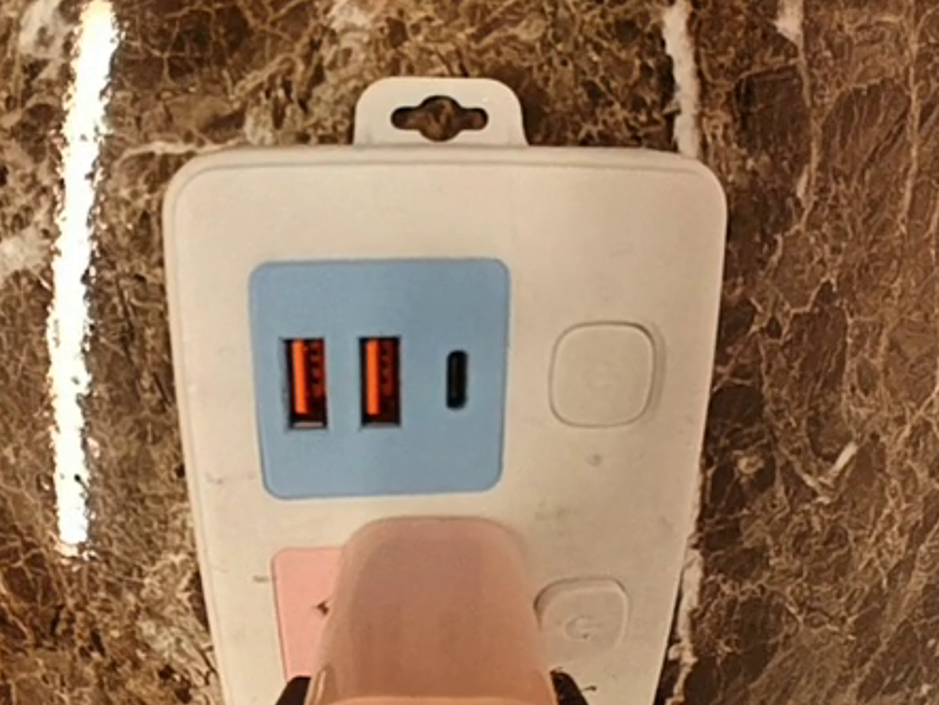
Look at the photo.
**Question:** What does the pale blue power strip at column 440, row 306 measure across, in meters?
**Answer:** 0.034m

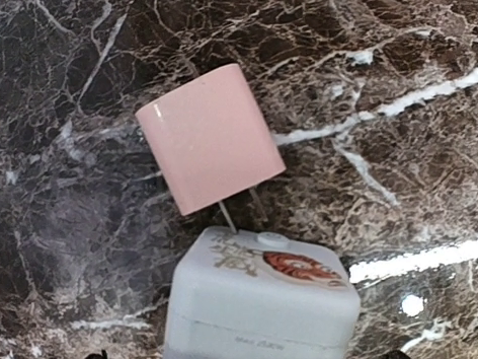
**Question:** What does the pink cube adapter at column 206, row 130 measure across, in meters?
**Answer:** 0.040m

